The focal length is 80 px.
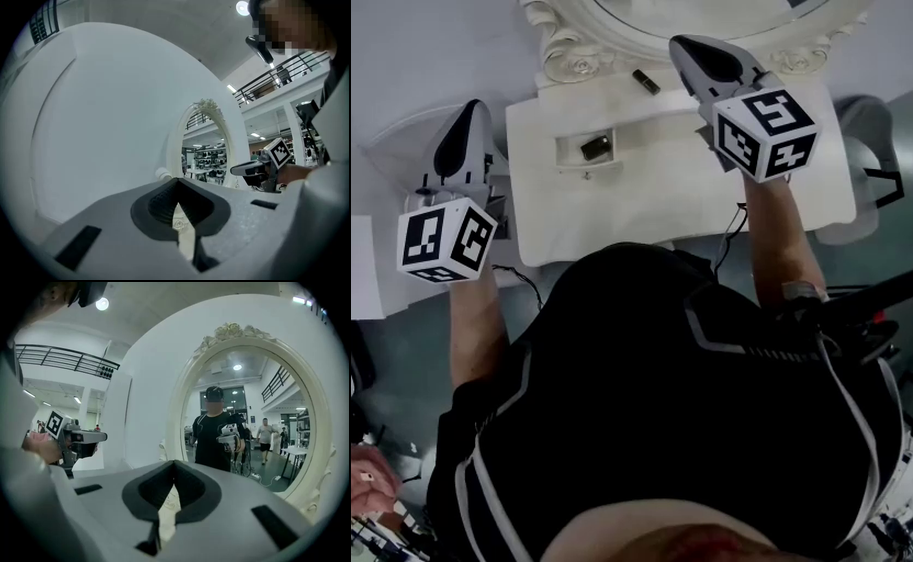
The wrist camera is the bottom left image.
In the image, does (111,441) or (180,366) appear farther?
(111,441)

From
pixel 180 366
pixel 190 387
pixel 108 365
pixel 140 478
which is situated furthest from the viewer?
pixel 108 365

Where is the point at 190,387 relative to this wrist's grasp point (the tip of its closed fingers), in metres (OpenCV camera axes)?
(0.065, -0.179, 0.187)

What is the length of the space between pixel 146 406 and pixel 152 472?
1.776 feet

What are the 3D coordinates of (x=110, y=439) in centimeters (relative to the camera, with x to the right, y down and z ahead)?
(-69.3, 19.8, 75.1)

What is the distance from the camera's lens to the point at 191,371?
10.74 inches

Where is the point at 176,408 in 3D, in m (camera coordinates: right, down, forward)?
(0.007, -0.046, 0.303)

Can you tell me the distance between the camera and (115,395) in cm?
81.3

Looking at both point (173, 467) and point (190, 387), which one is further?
point (190, 387)

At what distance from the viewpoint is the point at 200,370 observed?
0.273 m

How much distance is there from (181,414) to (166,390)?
7.43 inches

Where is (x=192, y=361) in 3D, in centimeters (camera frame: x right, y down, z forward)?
(6.8, -21.7, 26.4)

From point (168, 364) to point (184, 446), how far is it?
0.457 m

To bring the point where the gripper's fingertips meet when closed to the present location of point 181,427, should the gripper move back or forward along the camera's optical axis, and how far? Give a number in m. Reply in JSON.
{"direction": "forward", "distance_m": 0.197}

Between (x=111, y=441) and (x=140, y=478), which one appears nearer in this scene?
(x=140, y=478)

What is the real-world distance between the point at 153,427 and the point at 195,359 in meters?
0.381

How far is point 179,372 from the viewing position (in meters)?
0.369

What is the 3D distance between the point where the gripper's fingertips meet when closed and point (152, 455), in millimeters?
388

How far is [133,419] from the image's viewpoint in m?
0.710

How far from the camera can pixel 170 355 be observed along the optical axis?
0.437 meters

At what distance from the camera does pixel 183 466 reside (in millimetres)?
87

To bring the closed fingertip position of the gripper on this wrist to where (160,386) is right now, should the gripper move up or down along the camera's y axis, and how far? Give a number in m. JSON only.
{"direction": "up", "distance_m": 0.251}

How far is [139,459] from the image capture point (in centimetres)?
56.1

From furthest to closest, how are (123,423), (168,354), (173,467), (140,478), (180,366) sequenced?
1. (123,423)
2. (168,354)
3. (180,366)
4. (173,467)
5. (140,478)

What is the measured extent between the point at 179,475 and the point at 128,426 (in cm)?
86.0

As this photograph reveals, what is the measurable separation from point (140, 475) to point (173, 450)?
234 millimetres

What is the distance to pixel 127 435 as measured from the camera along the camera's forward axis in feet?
2.614
